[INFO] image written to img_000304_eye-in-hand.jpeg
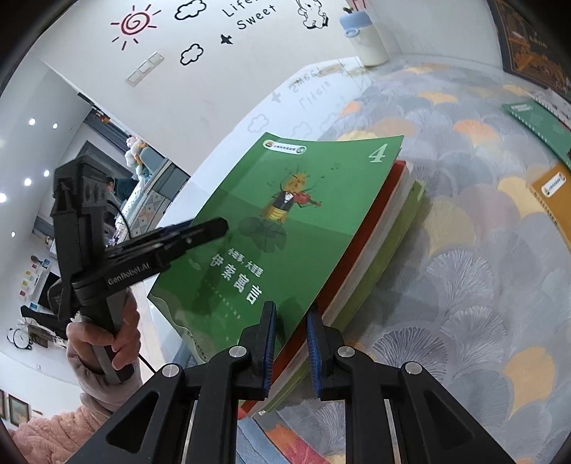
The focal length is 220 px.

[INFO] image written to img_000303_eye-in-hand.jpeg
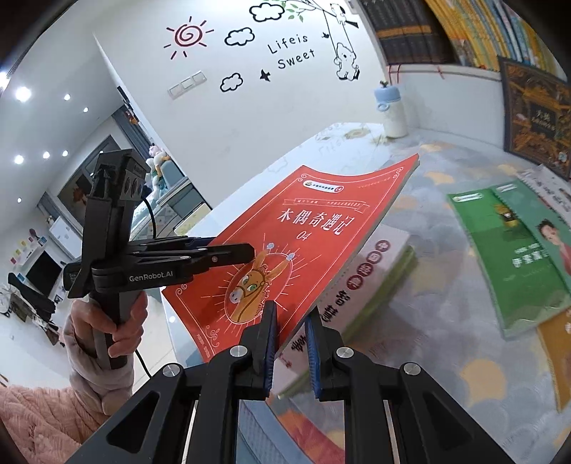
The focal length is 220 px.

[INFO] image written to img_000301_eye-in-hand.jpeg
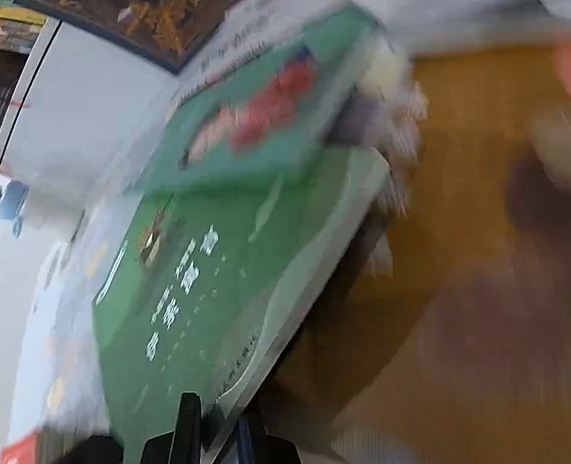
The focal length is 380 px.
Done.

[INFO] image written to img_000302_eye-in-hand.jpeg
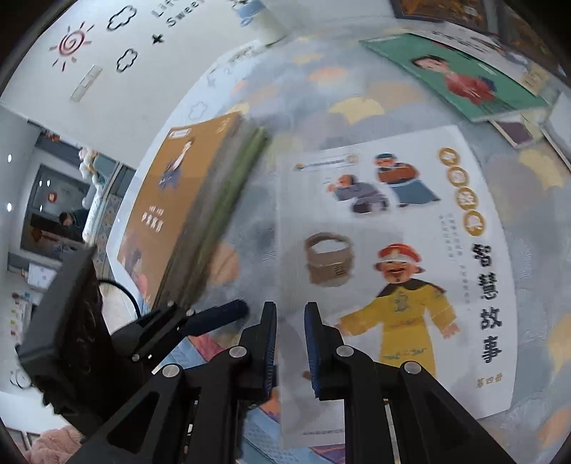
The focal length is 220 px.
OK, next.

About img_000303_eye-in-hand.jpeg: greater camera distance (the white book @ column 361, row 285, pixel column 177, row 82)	pixel column 177, row 82
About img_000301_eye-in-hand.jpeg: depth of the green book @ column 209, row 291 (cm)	15.2
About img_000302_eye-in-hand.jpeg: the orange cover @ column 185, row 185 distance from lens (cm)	20.0
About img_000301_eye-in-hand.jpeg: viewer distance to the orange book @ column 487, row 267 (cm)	9.1
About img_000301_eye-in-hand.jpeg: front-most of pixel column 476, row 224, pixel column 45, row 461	pixel column 476, row 224
